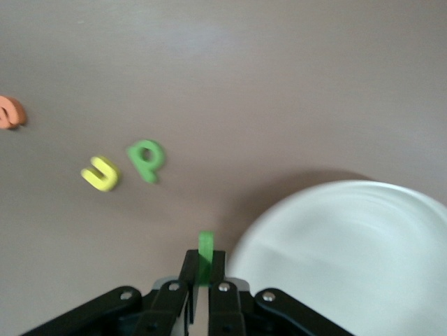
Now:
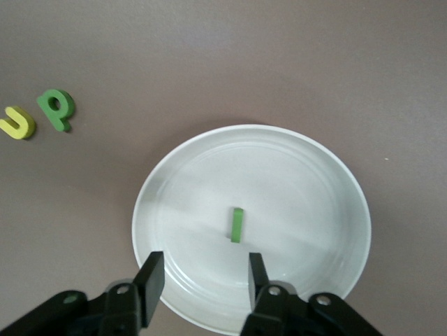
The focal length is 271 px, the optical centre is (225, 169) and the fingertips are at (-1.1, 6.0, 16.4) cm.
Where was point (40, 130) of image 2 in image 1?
[125, 181]
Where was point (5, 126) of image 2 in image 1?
[90, 177]
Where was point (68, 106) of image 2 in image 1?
[159, 157]
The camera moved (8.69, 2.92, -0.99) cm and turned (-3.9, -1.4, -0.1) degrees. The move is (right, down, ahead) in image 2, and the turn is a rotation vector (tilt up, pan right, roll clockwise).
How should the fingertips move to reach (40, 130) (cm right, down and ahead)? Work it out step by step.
Match in image 1: (125, 181)
Lens distortion: small
Without the rotation = (125, 181) rotated by (3.9, 1.4, 0.1) degrees = (133, 162)
Disparity in x = 133 − 40 = 93 px
Pixels from centre = 133 − 225 = -92 px
Depth = (focal length × move right − pixels from centre × move ahead) ÷ disparity = (271 × 8.69 − (-92) × (-0.99)) ÷ 93 = (2354.99 − 91.08) ÷ 93 = 2263.91 ÷ 93 = 24.3 cm
Right of the camera ≈ -16.8 cm
Down from the camera ≈ -3.5 cm
Offset = (right, down, depth) − fingertips = (-16.8, -3.5, 24.3) − (-1.1, 6.0, 16.4) = (-15.7, -9.5, 7.9) cm
Is that point where the fingertips would close? no
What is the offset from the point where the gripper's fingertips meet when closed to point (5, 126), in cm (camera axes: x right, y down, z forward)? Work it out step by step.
Match in image 1: (90, 177)
Lens distortion: small
Without the rotation = (90, 177) rotated by (3.9, 1.4, 0.1) degrees = (98, 158)
Disparity in x = 98 − 5 = 93 px
Pixels from centre = 98 − 225 = -127 px
Depth = (focal length × move right − pixels from centre × move ahead) ÷ disparity = (271 × 8.69 − (-127) × (-0.99)) ÷ 93 = (2354.99 − 125.73) ÷ 93 = 2229.26 ÷ 93 = 24.0 cm
Right of the camera ≈ -19.7 cm
Down from the camera ≈ -3.8 cm
Offset = (right, down, depth) − fingertips = (-19.7, -3.8, 24.0) − (-1.1, 6.0, 16.4) = (-18.6, -9.8, 7.6) cm
Is that point where the fingertips would close? no
